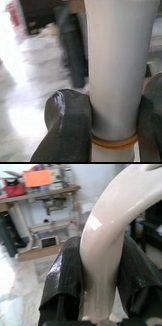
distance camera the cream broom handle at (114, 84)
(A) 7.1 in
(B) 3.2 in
(B)

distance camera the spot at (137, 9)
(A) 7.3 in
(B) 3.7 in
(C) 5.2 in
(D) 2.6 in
(D)

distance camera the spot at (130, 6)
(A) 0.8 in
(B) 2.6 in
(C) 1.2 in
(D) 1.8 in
(B)

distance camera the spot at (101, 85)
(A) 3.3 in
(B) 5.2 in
(A)

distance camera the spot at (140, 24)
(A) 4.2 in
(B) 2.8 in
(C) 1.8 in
(B)

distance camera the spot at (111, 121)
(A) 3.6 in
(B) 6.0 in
(A)

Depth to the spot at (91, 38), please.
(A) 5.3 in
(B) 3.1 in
(B)

